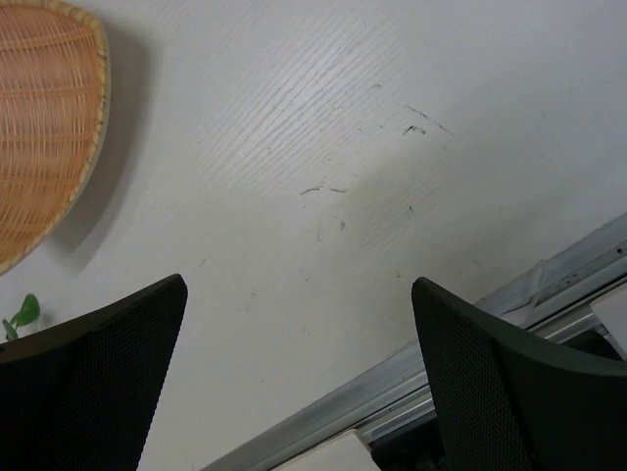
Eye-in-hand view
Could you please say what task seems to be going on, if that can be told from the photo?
Unclear; no task is evident.

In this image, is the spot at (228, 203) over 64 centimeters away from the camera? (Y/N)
N

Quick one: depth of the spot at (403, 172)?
26.8 centimeters

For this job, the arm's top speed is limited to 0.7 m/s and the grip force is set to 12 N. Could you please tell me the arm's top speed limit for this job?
The arm's top speed is limited to 0.7 m/s.

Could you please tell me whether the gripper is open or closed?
It is open.

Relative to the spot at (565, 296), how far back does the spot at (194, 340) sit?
9.0 centimeters

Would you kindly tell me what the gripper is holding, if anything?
Nothing.

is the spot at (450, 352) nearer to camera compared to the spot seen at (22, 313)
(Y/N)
Y

